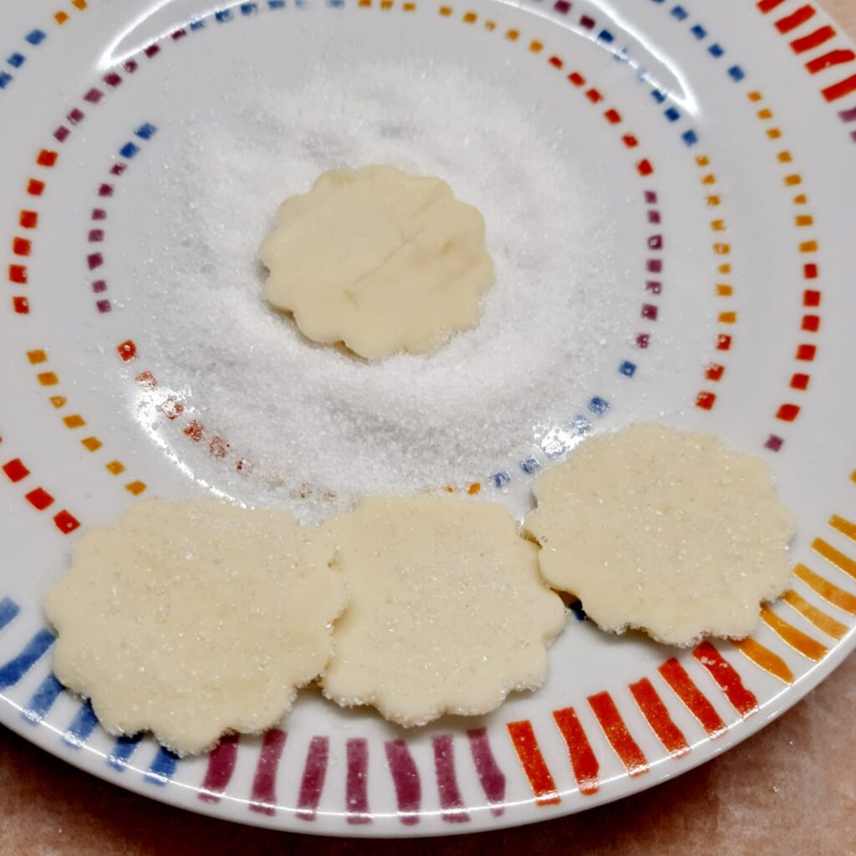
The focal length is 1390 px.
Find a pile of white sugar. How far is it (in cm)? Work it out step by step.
Position in the image: (327, 383)
Endpoints: (145, 331), (614, 239)
Span in the image = √((614 - 145)² + (331 - 239)²) = 478 px
Actual span ≈ 11.8 cm
Distance = focal length × actual span / span in the image = 1390 × 11.8 / 478 = 34.3 cm
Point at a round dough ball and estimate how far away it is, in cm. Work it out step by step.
Position in the image: (196, 618)
Endpoints: (55, 649), (345, 587)
Span in the image = √((345 - 55)² + (649 - 587)²) = 297 px
Actual span ≈ 5.8 cm
Distance = focal length × actual span / span in the image = 1390 × 5.8 / 297 = 27.1 cm
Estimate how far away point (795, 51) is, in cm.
37.7
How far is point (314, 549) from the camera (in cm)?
28.2
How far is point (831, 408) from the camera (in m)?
0.317
